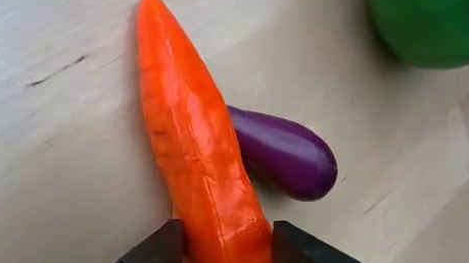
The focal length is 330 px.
to avoid bumping into the small purple eggplant at pixel x=286, y=152, should the gripper go left or right?
left
Taking the small purple eggplant at pixel x=286, y=152 as the reference point, is the orange carrot at pixel x=204, y=164 to the right or to the left in the picture?
left
Quick one: down or up in the image to get the gripper clear of the orange carrot at pixel x=204, y=164?
down
Which vertical direction in the image takes the gripper toward the small purple eggplant at pixel x=286, y=152, down or up?
up
